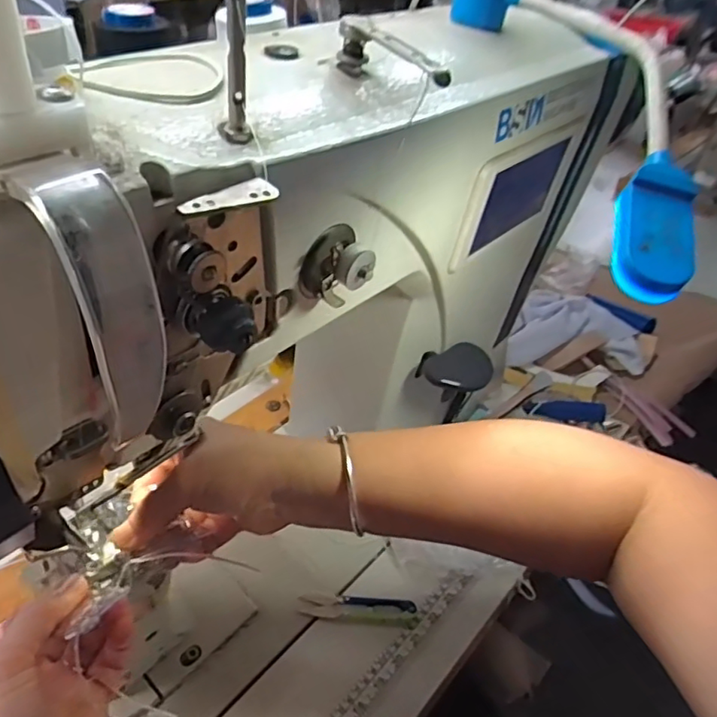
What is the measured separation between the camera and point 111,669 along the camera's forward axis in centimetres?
31.5

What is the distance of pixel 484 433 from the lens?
328 mm

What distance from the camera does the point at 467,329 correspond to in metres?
0.55

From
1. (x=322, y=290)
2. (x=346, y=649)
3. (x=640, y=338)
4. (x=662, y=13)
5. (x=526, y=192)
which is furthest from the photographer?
(x=662, y=13)

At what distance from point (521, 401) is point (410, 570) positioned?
0.28m

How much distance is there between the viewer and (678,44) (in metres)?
2.22

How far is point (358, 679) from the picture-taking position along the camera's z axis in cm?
46.9

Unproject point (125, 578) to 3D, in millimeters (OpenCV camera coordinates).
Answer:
(-130, 123, 320)

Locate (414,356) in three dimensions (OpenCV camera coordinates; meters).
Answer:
(0.047, -0.002, 0.487)

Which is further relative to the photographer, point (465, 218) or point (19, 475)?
point (465, 218)

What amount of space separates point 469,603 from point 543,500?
27.1 cm

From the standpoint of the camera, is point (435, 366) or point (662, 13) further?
point (662, 13)

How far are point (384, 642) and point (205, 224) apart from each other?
40.9 centimetres

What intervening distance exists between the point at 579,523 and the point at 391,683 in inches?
10.28

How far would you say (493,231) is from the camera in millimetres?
420

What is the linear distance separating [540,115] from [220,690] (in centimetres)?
48.3

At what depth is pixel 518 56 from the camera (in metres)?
0.37

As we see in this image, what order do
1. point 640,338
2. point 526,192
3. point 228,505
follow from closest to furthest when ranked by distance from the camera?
point 228,505 → point 526,192 → point 640,338

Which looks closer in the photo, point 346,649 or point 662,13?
point 346,649

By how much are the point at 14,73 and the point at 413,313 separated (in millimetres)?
317

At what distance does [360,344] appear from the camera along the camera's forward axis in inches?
18.88

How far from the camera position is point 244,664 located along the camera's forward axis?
1.565ft

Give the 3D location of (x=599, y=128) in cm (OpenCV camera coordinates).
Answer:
(19.1, -18.2, 47.7)
